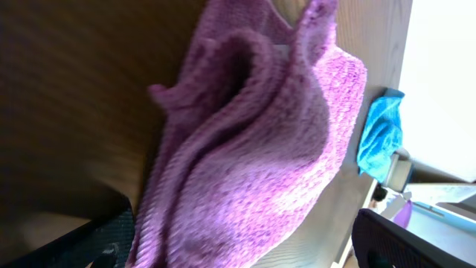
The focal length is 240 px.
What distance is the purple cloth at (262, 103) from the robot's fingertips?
Approximately 0.052 meters.
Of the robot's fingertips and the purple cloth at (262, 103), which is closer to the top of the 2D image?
The purple cloth at (262, 103).
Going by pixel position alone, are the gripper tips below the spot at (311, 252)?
No.
